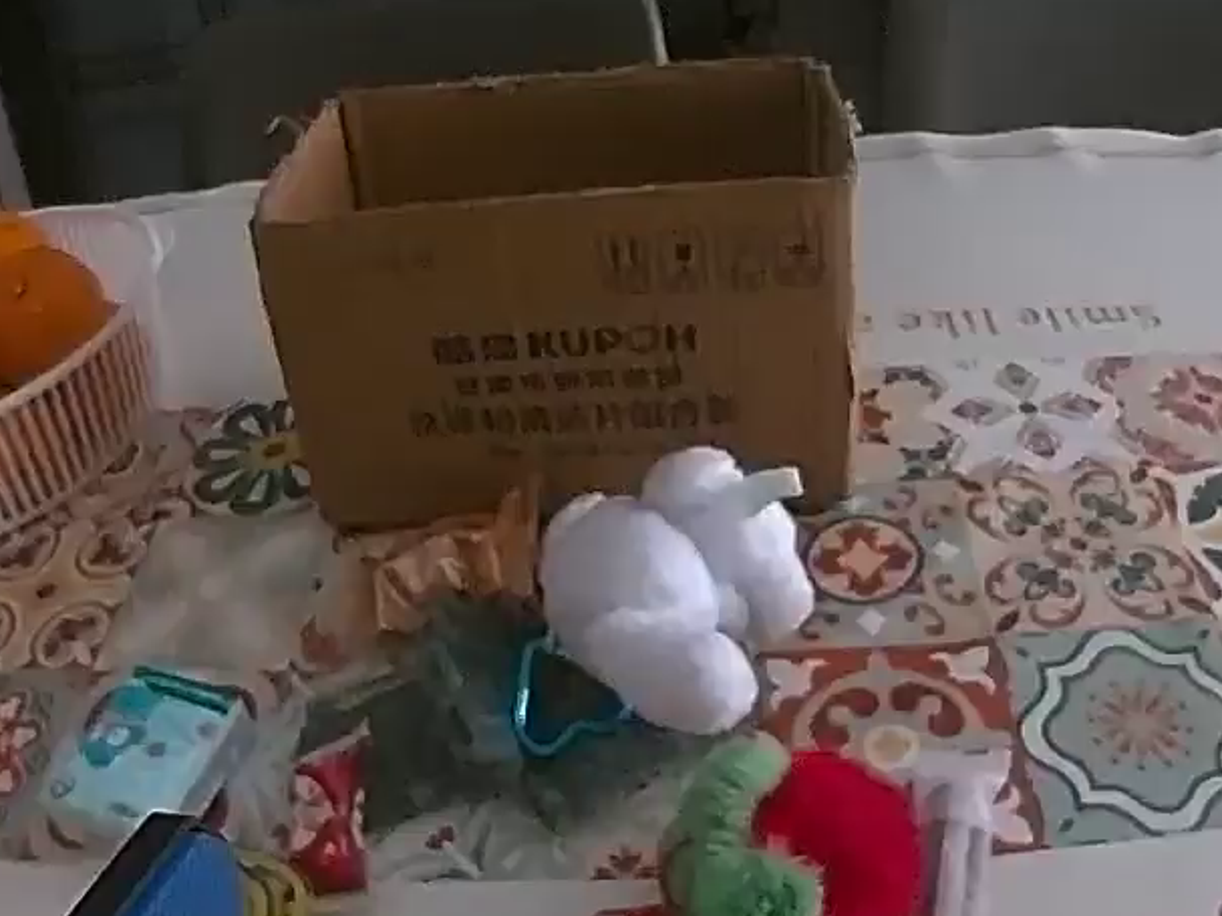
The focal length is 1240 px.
Give the depth of the white plush toy relative to the camera. In mm, please. Roughly is fine. Leave out the unit.
402
Hey, how wide's the white plush toy? In mm, please. Roughly is fine. Leave out the unit.
88
Can you tell how far the cardboard box is from the camera? In mm, please. Roughly is fine. Leave out the unit.
457
